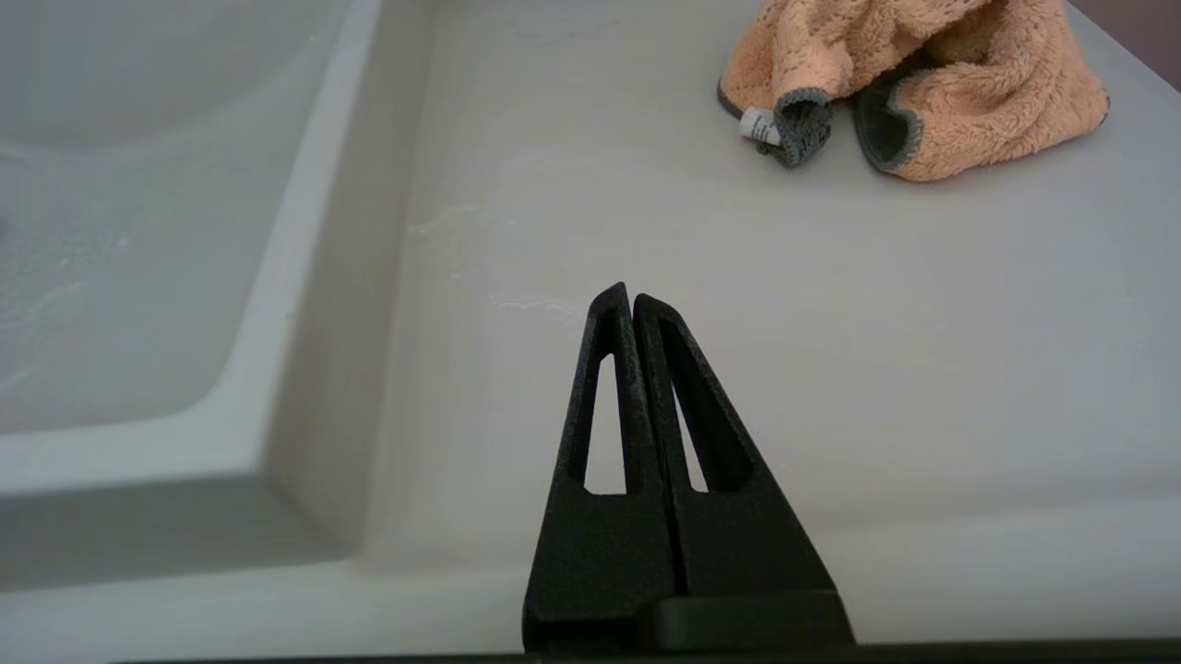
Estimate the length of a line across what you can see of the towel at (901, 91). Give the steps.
True span ≈ 16.8 cm
Endpoints: (719, 91), (1105, 91)
Span in the image = 1105 - 719 = 386 px
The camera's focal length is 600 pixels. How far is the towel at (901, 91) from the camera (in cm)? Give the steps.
Distance from the camera = focal length · true span / span in the image = 600 · 16.8 / 386 = 26.1 cm
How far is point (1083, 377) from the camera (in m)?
0.206
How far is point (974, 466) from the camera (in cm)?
19.0
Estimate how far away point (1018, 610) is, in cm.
16.4
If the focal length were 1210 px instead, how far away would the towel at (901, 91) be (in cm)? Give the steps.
Distance from the camera = focal length · true span / span in the image = 1210 · 16.8 / 386 = 52.7 cm
